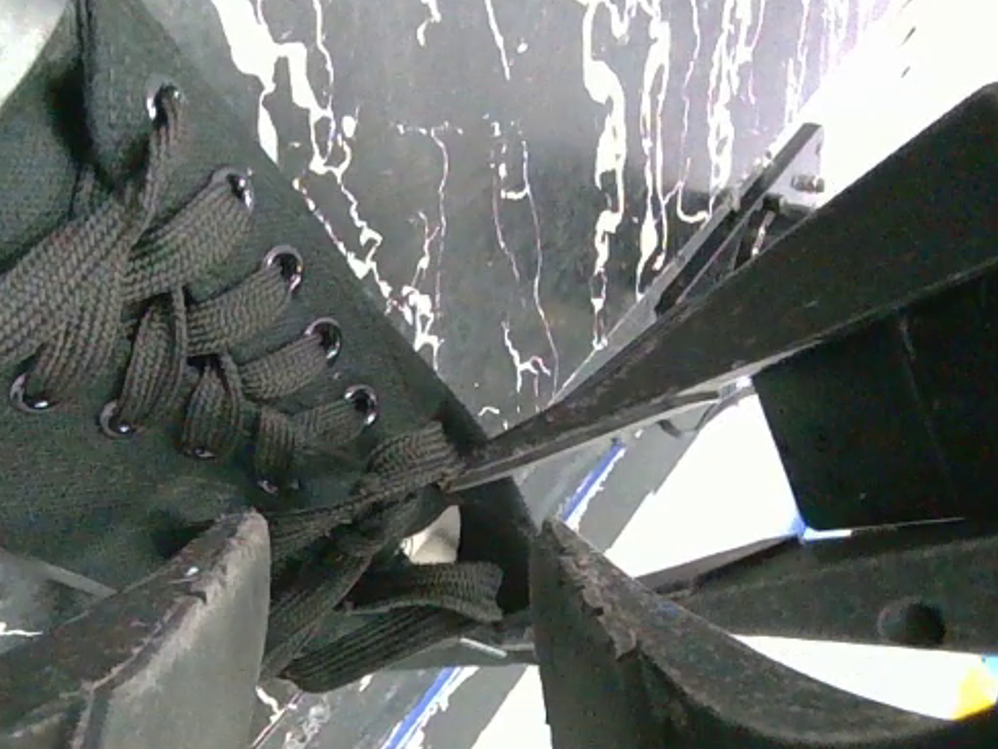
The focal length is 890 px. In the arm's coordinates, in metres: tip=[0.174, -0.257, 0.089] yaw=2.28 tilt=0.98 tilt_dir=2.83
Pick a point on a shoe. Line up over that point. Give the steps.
Shoe: pixel (97, 361)
Where the gripper would land: (291, 484)
Error right in the picture ~ -0.032 m
Error up in the picture ~ 0.032 m
Picture right, in the arm's axes = (cos(yaw), sin(yaw)) = (cos(2.28), sin(2.28)) = (-0.651, 0.759)
Picture up, in the arm's axes = (-sin(yaw), cos(yaw)) = (-0.759, -0.651)
Move = error right * picture right + error up * picture up = -0.032 * (-0.651, 0.759) + 0.032 * (-0.759, -0.651) = (-0.003, -0.045) m
Goal = tip + move = (0.174, -0.257) + (-0.003, -0.045) = (0.171, -0.302) m
Length of the move = sqrt((-0.003)**2 + (-0.045)**2) = 0.045 m
Lined up already (within 0.02 m)? 0.045 >= 0.02, so no
